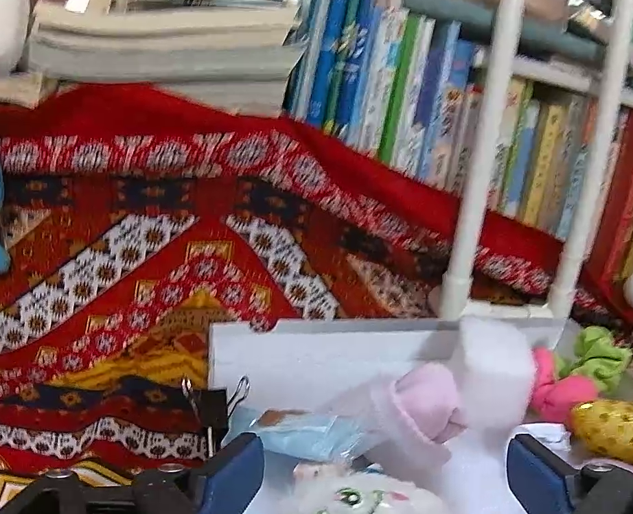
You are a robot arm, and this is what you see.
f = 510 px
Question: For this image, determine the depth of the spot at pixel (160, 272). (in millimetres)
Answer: 365 mm.

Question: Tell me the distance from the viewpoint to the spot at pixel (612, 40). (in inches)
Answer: 14.7 in.

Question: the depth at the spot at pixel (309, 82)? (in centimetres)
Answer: 37.2 cm.

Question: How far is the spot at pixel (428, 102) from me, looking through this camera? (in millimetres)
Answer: 409 mm.

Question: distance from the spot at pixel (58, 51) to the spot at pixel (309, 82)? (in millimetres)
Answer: 187 mm.

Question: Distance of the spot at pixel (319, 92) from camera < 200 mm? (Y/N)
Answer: N.

